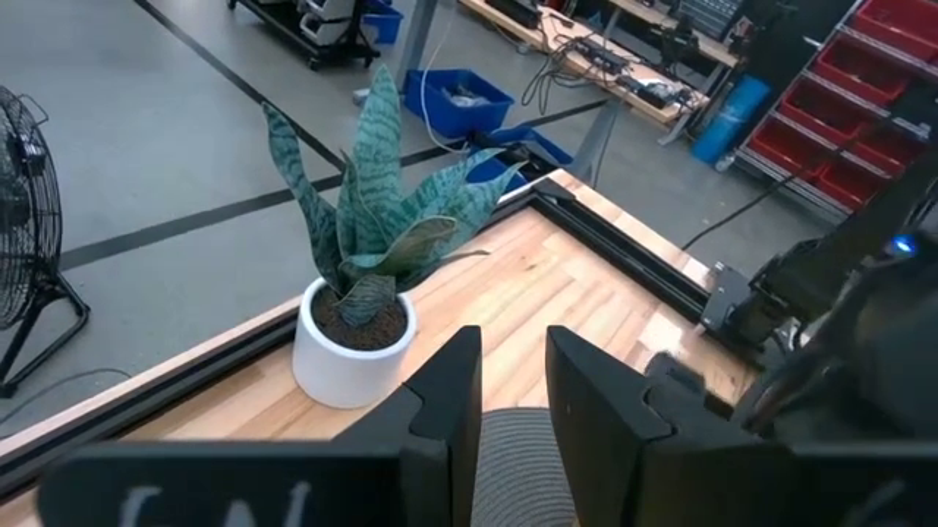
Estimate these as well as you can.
Does the table nr white-potted plant at pixel (x=359, y=278) appear on the left or right relative to the tool tip?
Answer: left
tcp to the table nr white-potted plant at pixel (x=359, y=278) along the approach axis, how far
Use mm. Just the number.
Answer: 219
